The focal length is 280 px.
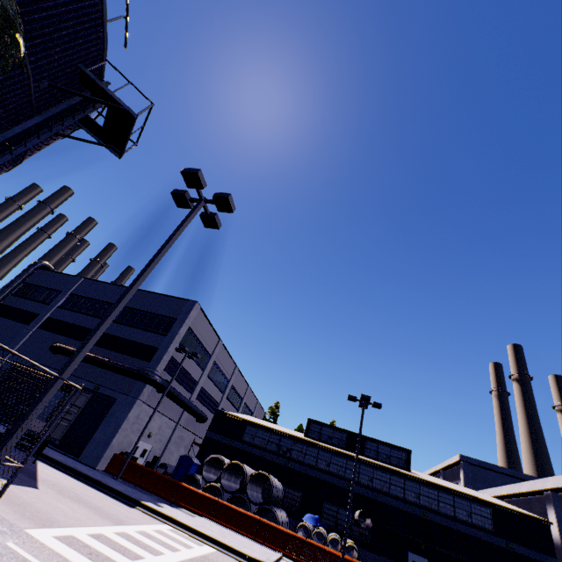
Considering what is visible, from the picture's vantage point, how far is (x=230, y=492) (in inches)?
792

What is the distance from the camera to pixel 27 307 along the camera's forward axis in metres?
31.8

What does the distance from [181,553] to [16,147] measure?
1505 centimetres

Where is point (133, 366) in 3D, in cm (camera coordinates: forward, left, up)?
(2373, 1242, -723)

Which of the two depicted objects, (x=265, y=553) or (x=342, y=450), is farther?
(x=342, y=450)

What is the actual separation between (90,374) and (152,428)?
7393 millimetres

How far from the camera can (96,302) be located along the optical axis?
31094 mm

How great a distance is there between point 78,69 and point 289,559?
25.6 metres

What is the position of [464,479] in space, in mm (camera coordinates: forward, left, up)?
(40250, -26225, -28364)

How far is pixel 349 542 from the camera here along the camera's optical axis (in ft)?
61.6

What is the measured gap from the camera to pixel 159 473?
20.0 metres

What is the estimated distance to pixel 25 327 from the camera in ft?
98.2

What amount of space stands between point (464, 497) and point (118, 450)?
28741mm

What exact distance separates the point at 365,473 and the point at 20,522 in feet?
84.9

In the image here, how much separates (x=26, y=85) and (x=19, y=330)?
32.0 meters

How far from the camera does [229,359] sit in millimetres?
38719

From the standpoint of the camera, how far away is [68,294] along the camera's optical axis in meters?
32.2

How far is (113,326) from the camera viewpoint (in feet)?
93.4

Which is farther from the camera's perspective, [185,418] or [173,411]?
[185,418]

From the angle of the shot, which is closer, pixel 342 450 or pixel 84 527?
pixel 84 527

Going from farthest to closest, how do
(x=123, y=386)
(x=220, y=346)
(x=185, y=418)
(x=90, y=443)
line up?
(x=220, y=346)
(x=185, y=418)
(x=123, y=386)
(x=90, y=443)

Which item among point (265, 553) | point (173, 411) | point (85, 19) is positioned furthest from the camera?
point (173, 411)

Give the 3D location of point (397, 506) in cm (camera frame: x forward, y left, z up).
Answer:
(2389, -989, -1915)
